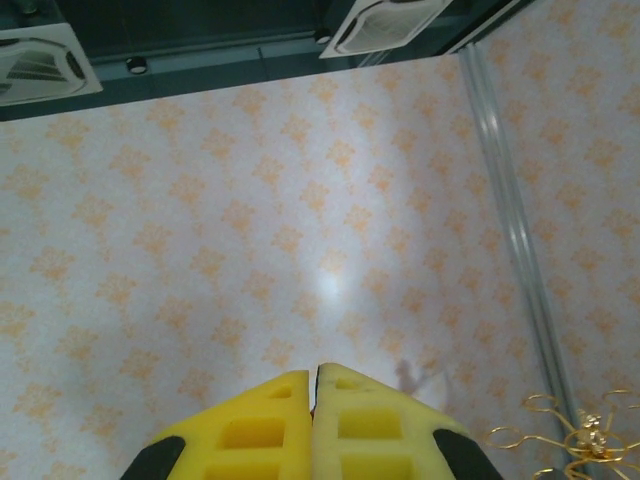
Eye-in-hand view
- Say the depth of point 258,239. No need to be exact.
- Its depth is about 68 cm.
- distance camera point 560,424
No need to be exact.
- Looks like 87 cm.
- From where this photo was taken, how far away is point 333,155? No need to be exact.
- 73 cm from the camera.
